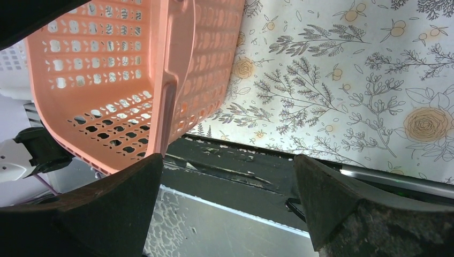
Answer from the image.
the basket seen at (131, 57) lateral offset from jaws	Left: 152 millimetres.
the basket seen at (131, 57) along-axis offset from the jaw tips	236 millimetres.
